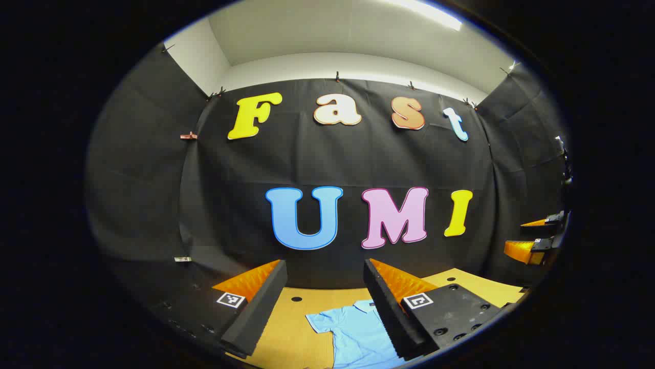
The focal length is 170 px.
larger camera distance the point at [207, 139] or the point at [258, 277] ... The point at [207, 139].
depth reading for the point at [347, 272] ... 0.719 m.
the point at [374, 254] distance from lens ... 0.717 m.
